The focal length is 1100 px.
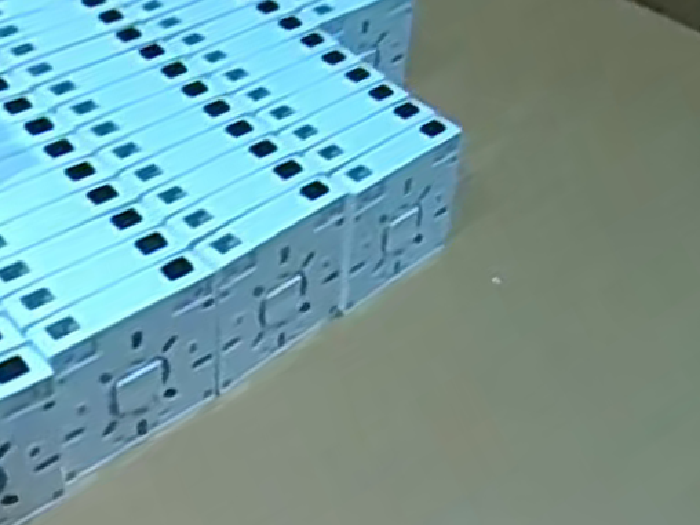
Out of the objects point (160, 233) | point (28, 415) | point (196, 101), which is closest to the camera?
point (28, 415)

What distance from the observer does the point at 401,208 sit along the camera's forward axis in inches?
23.10

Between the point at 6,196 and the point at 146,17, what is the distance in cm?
17.5

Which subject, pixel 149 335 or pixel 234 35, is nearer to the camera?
pixel 149 335

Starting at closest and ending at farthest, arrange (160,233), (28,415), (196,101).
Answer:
(28,415), (160,233), (196,101)

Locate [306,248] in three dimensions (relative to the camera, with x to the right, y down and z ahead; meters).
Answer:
(-0.022, -0.007, 0.549)

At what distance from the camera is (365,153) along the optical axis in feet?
1.870

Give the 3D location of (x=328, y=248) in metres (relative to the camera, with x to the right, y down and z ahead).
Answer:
(-0.011, -0.007, 0.563)

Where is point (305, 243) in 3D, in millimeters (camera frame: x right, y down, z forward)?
(-22, -10, 546)

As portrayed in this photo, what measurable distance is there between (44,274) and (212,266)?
7.3 centimetres

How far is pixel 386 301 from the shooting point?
0.615 meters

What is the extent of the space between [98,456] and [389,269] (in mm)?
188

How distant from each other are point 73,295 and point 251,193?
0.105 meters

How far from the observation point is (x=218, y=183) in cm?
54.4

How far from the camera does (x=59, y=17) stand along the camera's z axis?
0.642 m

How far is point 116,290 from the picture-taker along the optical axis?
1.594 ft

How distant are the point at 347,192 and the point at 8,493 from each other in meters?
0.209

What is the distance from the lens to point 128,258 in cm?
50.1

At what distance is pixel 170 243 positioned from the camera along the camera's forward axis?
509mm

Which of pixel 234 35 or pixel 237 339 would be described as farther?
pixel 234 35

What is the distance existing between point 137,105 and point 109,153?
0.138 feet

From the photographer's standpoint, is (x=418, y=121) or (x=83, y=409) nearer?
(x=83, y=409)

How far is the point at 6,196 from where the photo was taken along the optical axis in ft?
1.719
